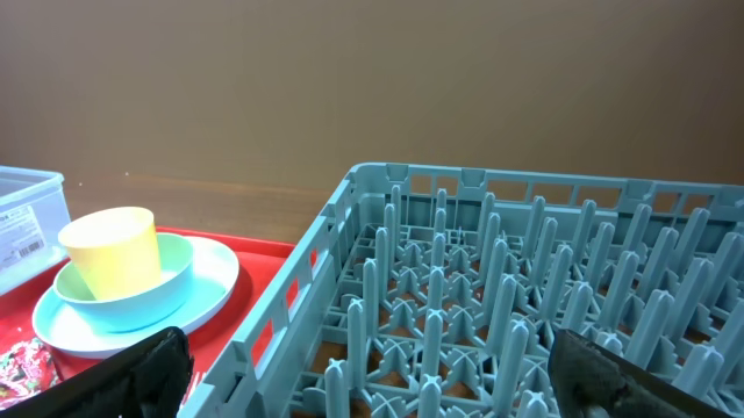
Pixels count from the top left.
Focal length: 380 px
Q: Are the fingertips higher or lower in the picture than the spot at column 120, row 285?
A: lower
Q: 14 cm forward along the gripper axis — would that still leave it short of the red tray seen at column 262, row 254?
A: yes
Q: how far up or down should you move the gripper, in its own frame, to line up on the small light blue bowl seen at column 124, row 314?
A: down: 14.4 cm
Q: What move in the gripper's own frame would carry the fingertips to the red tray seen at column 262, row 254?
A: left: 13.5 cm / down: 17.7 cm / forward: 33.0 cm
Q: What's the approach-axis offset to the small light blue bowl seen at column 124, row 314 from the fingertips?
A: 17.9 cm
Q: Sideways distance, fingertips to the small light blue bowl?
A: left: 20.9 cm
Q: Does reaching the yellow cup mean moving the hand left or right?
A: left
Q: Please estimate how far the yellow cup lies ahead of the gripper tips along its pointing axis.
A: 21.3 cm
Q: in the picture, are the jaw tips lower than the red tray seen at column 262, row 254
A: yes
